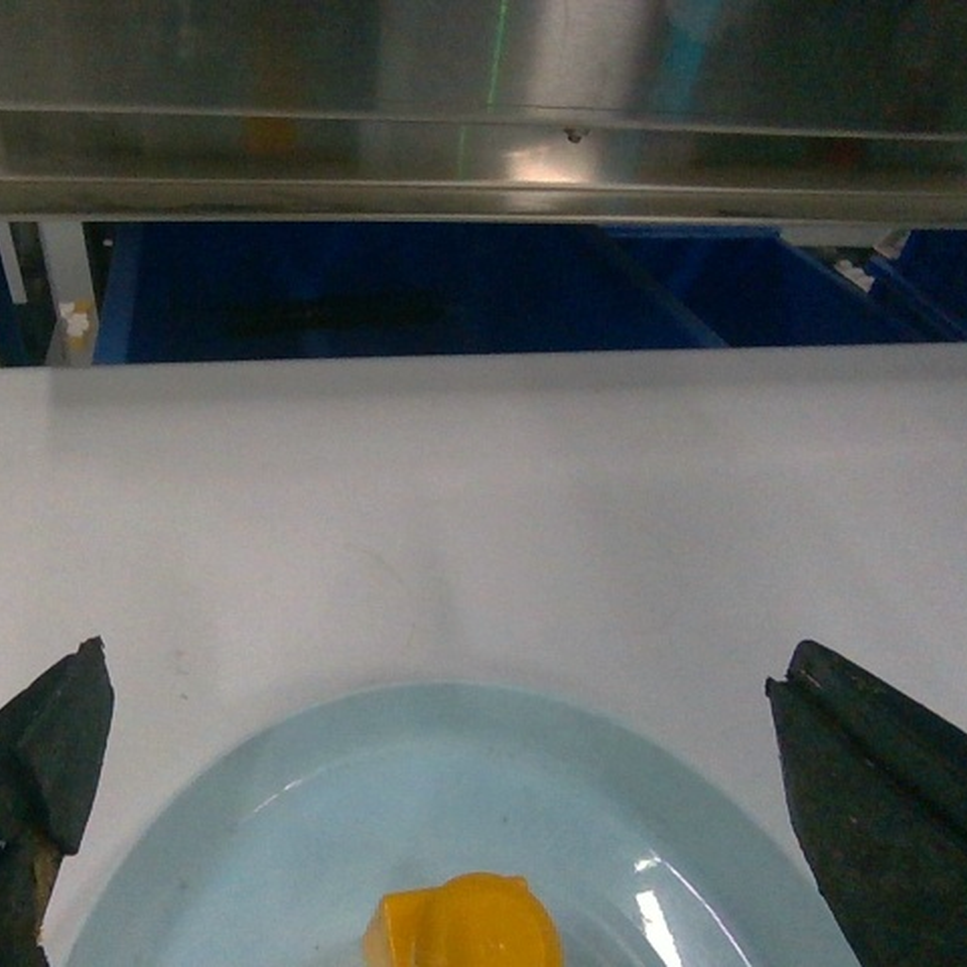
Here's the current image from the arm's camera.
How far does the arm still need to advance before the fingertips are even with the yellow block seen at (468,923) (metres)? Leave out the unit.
0.009
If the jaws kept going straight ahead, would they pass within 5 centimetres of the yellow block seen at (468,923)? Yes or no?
No
